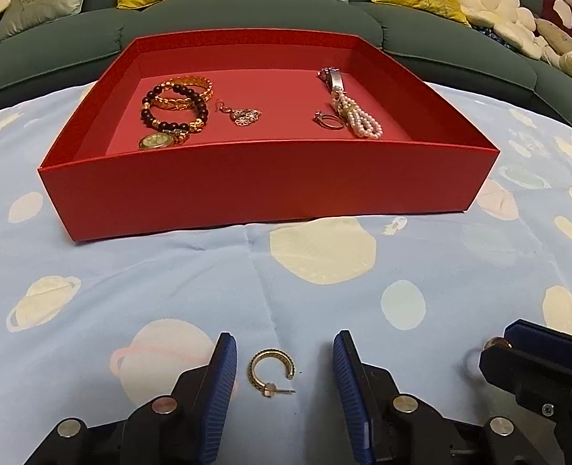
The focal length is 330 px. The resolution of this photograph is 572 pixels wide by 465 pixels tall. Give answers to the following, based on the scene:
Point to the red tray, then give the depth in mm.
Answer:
[265, 187], 150 mm

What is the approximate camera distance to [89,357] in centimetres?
11.1

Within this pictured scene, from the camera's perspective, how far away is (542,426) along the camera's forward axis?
0.325 ft

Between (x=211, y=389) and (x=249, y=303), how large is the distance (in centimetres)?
5.5

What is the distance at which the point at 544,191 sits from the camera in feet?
0.770

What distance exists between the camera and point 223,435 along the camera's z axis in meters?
0.099

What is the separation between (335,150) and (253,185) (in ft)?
0.131

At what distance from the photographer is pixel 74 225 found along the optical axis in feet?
0.457

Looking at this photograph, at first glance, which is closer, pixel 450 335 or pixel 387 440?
pixel 387 440

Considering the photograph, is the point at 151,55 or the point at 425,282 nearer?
the point at 425,282

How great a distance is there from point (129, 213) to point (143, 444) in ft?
0.364

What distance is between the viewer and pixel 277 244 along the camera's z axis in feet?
0.525

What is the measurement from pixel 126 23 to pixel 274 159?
86.8 cm

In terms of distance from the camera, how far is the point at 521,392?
0.265 feet

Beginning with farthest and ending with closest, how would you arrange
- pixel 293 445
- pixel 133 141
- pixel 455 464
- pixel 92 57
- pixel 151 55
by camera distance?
pixel 92 57 → pixel 151 55 → pixel 133 141 → pixel 293 445 → pixel 455 464

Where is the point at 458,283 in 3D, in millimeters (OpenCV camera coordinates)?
(90, 25, 154)

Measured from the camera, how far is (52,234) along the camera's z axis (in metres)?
0.154

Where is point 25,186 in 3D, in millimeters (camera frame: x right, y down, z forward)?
(-187, -38, 180)
